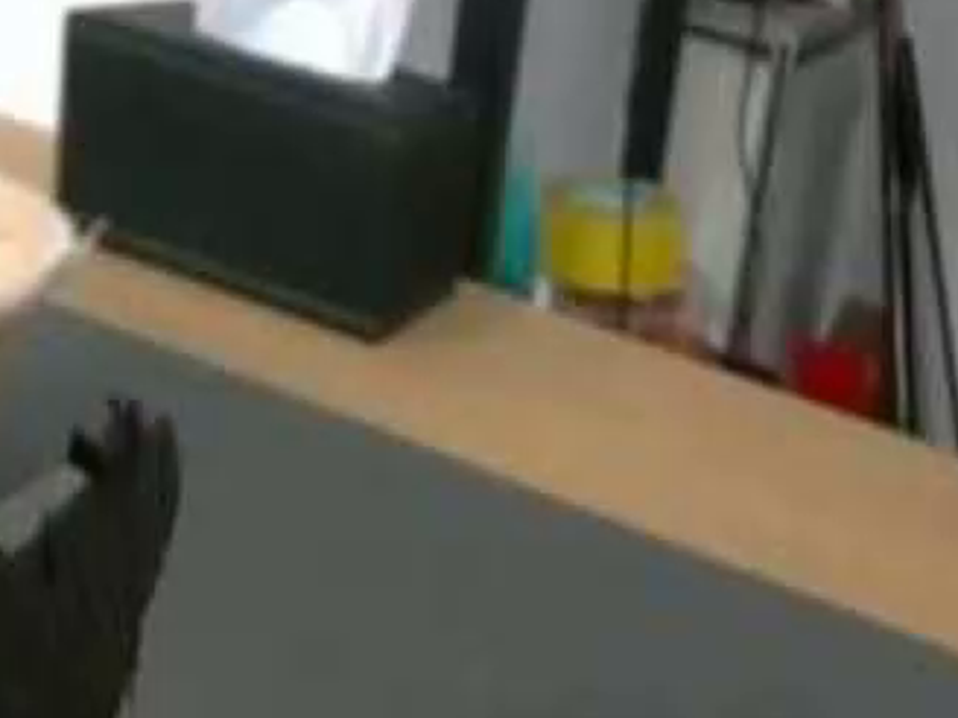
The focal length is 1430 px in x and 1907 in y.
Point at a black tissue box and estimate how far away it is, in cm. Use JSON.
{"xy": [319, 197], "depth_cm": 76.9}
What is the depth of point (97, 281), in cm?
76.0
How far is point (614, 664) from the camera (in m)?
0.542
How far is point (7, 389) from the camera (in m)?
0.628
